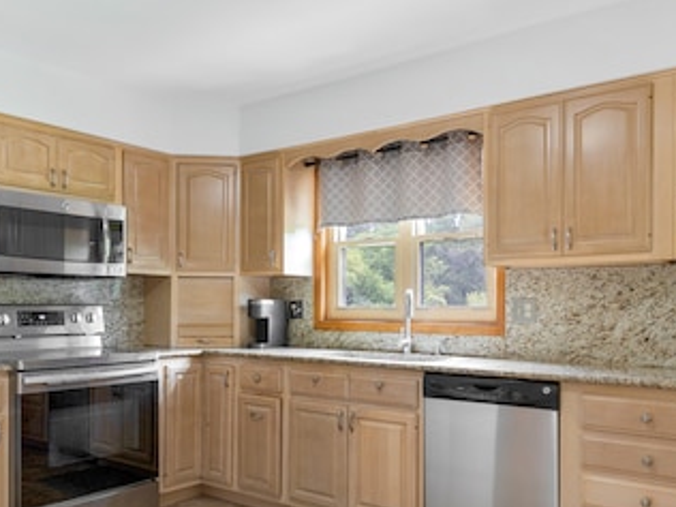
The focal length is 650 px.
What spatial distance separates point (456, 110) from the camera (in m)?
3.37

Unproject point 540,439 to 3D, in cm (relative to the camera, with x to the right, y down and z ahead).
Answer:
(83, 77, 262)

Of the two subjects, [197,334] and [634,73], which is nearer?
[634,73]

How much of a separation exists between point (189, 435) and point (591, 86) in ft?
9.17

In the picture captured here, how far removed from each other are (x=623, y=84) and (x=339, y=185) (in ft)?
5.66

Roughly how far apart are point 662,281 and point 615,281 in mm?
199

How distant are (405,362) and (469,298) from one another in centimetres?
68

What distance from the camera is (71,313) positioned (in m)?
3.74

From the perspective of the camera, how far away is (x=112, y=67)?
3685 millimetres

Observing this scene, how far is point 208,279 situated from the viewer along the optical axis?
418cm

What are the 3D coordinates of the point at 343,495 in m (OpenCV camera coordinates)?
(0.03, 1.24, 3.20)

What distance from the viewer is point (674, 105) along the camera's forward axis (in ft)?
8.95

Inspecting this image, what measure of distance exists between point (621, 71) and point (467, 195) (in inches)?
36.7

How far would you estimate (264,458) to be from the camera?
3.54m

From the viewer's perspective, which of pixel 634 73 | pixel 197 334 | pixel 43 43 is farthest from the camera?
pixel 197 334

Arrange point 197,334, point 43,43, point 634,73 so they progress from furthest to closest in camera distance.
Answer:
point 197,334
point 43,43
point 634,73

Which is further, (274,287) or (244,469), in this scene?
(274,287)

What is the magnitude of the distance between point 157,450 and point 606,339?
2398 millimetres

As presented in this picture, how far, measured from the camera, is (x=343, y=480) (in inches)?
126

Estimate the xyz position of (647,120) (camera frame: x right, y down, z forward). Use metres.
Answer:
(1.28, -0.53, 2.79)

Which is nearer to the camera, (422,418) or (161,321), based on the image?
(422,418)

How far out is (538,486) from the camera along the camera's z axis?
262 cm

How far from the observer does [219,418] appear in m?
3.75
